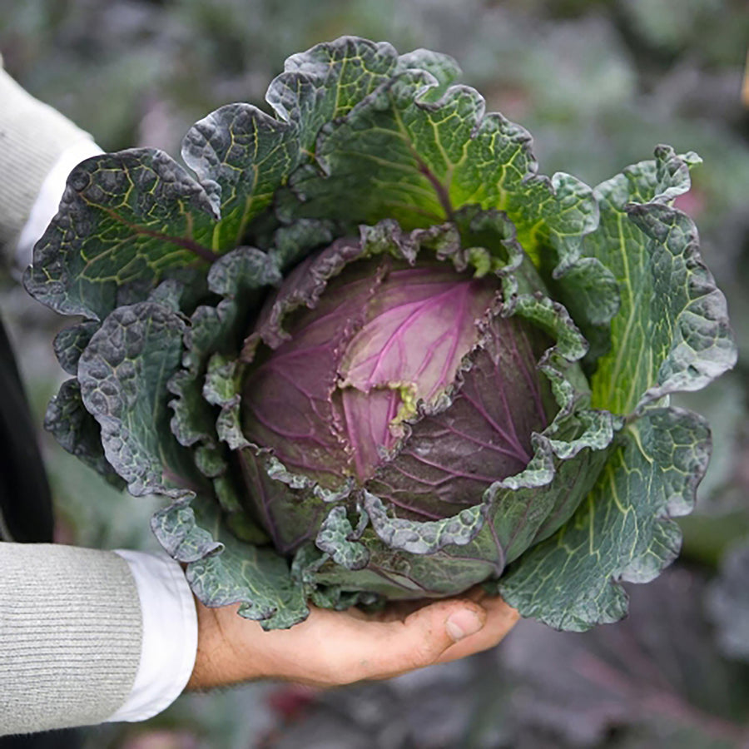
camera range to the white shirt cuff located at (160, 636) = 736 mm
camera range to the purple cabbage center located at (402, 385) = 735 mm
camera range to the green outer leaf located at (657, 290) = 725 mm
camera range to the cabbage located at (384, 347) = 746 mm
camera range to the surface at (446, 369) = 737 mm
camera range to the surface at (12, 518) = 840 mm
